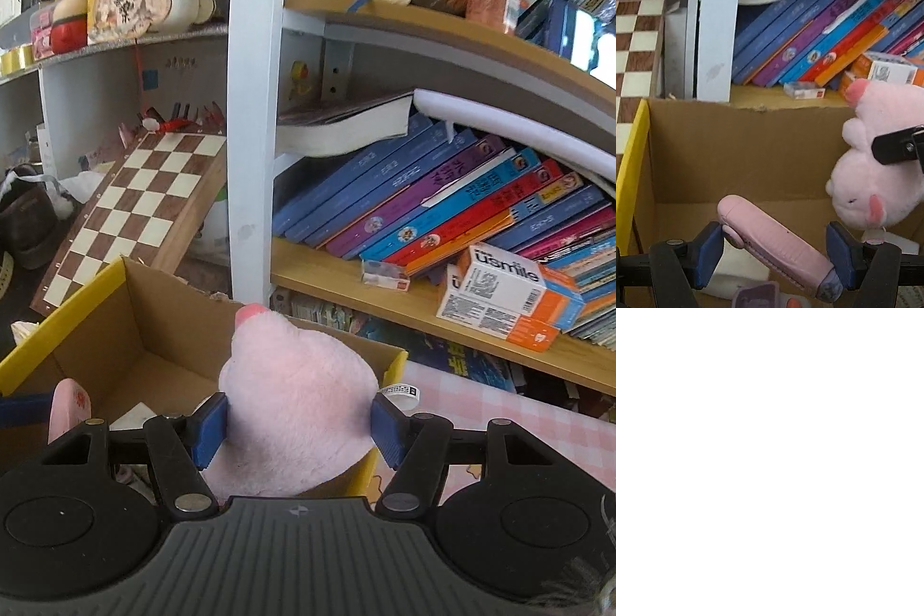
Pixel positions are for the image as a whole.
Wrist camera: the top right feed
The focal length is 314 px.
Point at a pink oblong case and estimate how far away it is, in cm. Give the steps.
Location: (776, 247)
Edges: (767, 266), (791, 231)
Apparent size = √((791 - 767)² + (266 - 231)²) = 42 px
Real size ≈ 1.9 cm
Depth = focal length · real size / apparent size = 314 · 1.9 / 42 = 14.2 cm
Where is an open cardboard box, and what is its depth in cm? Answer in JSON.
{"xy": [734, 152], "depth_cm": 28.2}
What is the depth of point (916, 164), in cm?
17.9
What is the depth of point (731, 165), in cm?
29.0
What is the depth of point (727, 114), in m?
0.26
